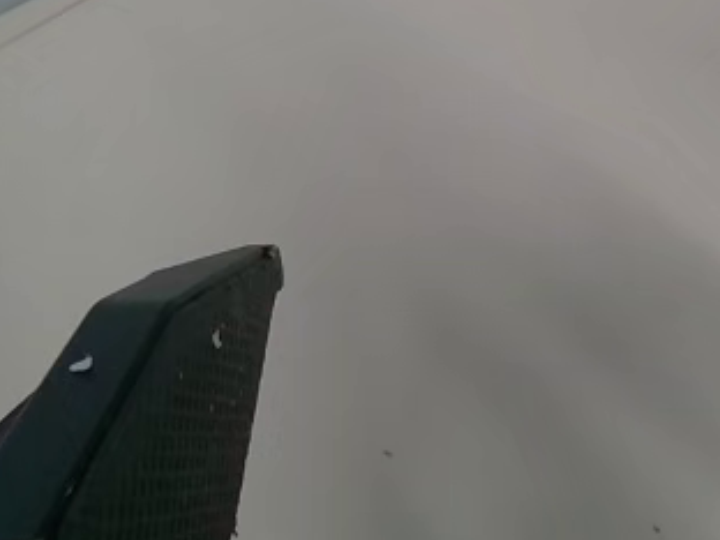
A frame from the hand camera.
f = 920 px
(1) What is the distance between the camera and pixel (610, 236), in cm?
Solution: approx. 20.4 cm
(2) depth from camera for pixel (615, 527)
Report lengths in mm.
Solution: approx. 173 mm
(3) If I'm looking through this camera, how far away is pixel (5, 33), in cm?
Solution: approx. 31.1 cm
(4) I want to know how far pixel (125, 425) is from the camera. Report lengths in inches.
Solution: approx. 2.7 in
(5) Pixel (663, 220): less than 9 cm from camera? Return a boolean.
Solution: false
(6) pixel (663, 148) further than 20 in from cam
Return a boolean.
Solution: false
